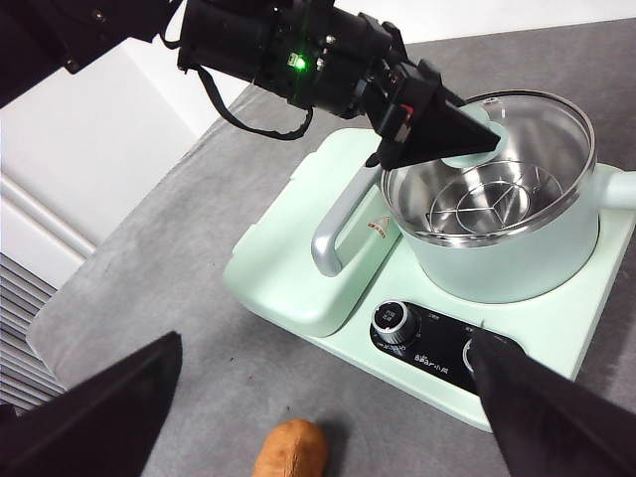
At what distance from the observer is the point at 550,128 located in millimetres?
355

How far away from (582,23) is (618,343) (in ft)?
1.604

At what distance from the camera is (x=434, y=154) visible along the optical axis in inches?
12.35

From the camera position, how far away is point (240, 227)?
69.6 centimetres

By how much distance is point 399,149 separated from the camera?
0.304 m

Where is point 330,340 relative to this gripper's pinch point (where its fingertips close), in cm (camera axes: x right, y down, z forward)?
(0.3, 6.7, 29.4)

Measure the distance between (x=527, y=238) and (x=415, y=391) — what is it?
14.6 centimetres

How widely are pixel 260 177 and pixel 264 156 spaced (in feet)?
0.185

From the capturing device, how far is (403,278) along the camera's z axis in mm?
423

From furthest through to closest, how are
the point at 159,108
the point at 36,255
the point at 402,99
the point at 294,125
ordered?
the point at 159,108 > the point at 36,255 > the point at 294,125 > the point at 402,99

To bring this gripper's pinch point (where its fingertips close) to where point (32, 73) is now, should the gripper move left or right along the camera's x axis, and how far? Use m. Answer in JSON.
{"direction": "left", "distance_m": 0.165}

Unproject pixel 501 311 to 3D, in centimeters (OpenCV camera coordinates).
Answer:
(14.0, 6.0, 35.9)

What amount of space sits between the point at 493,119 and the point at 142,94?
4.621ft

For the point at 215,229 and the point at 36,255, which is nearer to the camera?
the point at 215,229

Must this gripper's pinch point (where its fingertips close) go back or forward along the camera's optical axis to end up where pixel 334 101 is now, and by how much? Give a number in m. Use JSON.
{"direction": "forward", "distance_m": 0.174}

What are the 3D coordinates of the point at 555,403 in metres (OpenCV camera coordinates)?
(0.042, 0.031, 0.083)

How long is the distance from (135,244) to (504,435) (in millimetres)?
805

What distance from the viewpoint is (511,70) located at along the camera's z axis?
2.089ft

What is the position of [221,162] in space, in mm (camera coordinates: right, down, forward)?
(-202, -144, 862)

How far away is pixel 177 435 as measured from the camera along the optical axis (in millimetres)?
499

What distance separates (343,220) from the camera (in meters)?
0.415

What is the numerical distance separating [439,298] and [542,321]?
8.3 cm

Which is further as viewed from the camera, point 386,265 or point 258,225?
point 258,225

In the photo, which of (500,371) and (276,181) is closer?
(500,371)

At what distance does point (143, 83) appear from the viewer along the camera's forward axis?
1.502 m

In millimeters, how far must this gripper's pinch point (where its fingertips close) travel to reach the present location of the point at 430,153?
221

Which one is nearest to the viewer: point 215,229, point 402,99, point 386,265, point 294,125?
point 402,99
